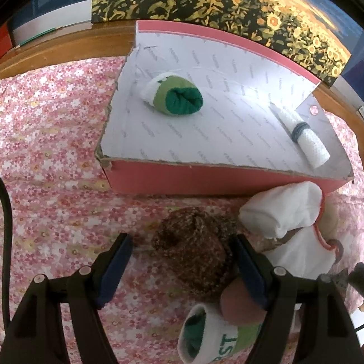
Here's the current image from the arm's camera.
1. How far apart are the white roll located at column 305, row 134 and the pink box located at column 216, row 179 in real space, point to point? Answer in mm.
roughly 166 mm
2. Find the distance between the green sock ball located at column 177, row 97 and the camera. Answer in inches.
Around 5.8 in.
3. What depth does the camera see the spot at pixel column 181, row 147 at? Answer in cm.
I'd say 15.5 cm.
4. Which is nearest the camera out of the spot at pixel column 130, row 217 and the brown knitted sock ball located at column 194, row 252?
That's the brown knitted sock ball located at column 194, row 252.
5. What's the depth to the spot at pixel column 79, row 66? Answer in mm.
Around 159 mm.
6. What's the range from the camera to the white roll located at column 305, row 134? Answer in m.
The white roll located at column 305, row 134 sits about 0.175 m away.
